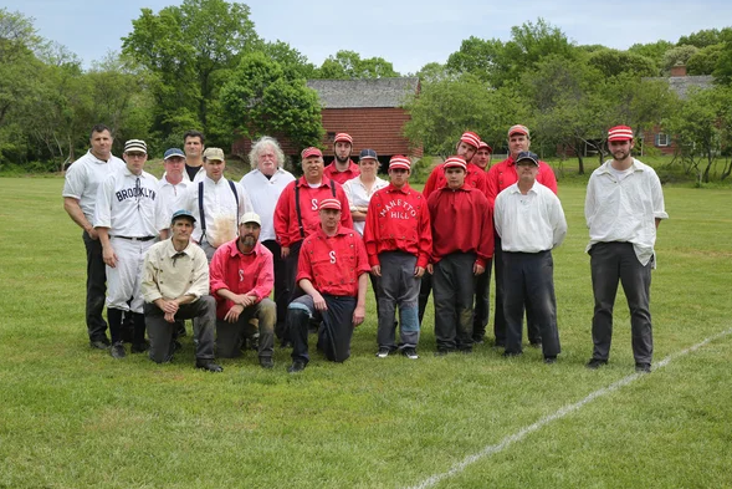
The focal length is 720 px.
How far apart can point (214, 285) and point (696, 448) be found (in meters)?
4.71

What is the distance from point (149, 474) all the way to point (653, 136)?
212ft

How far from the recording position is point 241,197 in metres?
8.11

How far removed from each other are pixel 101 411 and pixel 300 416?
1.55 meters

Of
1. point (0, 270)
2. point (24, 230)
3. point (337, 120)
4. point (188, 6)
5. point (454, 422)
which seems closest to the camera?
point (454, 422)

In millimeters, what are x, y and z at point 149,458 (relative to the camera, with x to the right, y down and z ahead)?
(-1416, 1399, 4728)

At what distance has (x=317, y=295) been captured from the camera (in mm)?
7392

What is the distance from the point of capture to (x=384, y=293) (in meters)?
7.90

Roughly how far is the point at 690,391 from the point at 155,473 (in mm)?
4525

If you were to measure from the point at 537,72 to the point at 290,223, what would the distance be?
5704 cm

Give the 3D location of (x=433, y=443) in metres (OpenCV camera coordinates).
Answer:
(0.47, 1.40, 5.08)

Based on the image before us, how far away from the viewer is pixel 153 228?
25.7 ft

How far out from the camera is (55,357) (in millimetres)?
7384

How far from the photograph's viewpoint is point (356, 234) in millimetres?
7688

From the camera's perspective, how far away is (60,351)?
7701 millimetres

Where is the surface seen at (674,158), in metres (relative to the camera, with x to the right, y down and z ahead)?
(20.35, -5.66, 47.57)

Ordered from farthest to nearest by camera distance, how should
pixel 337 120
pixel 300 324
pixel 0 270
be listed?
pixel 337 120, pixel 0 270, pixel 300 324

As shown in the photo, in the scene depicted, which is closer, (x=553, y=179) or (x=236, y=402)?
(x=236, y=402)

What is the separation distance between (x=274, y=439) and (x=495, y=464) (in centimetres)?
155

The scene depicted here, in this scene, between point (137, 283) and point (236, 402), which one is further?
point (137, 283)

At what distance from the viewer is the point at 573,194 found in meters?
37.4

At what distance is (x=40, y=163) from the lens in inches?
2340
